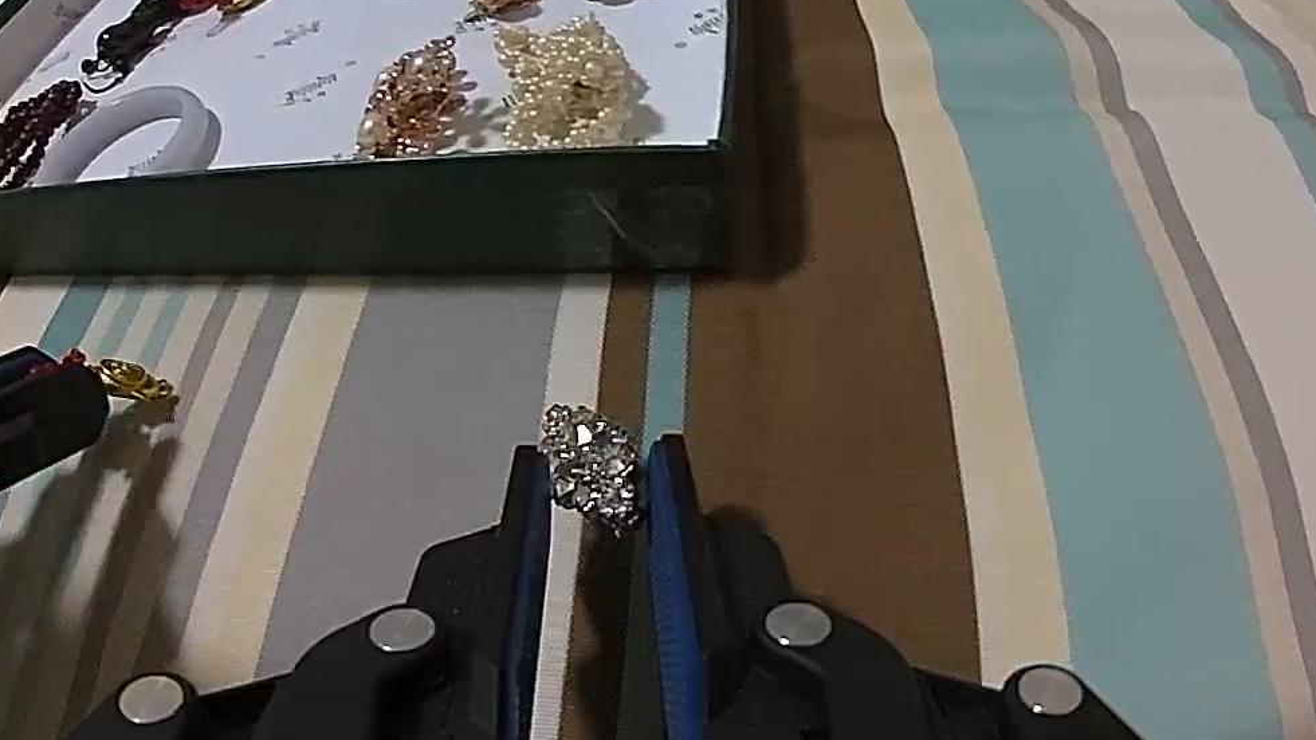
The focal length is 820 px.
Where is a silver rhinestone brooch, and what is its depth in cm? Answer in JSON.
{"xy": [594, 468], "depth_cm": 13.1}
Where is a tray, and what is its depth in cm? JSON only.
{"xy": [297, 244], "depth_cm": 18.1}
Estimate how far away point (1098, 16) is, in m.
0.21
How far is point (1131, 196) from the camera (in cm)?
16.6
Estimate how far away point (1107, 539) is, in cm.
11.6
